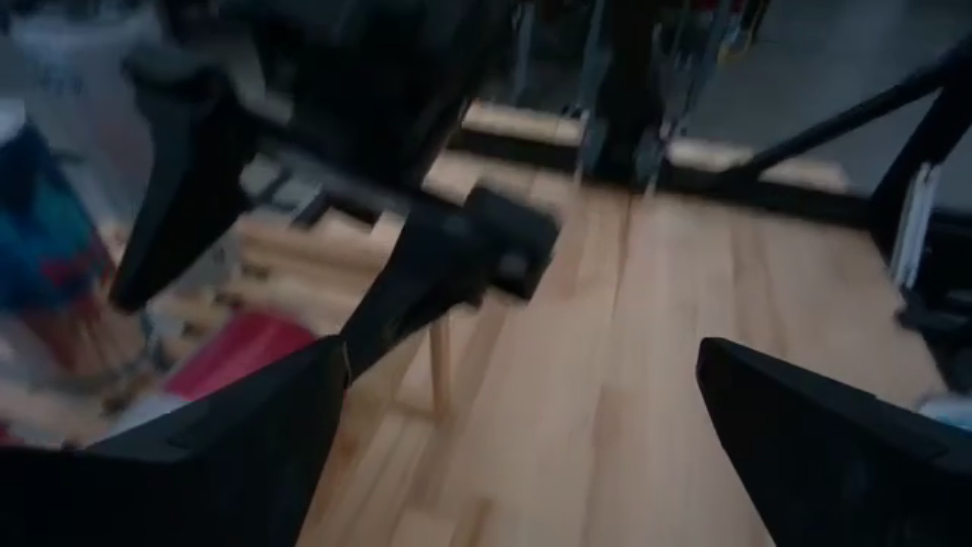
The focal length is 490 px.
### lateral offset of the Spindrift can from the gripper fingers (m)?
left by 0.198

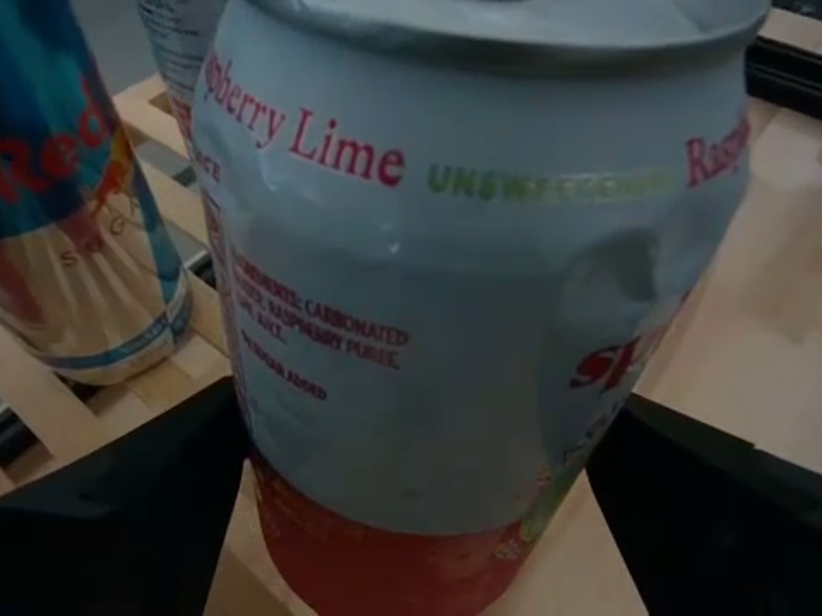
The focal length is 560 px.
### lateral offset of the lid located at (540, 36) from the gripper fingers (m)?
right by 0.003

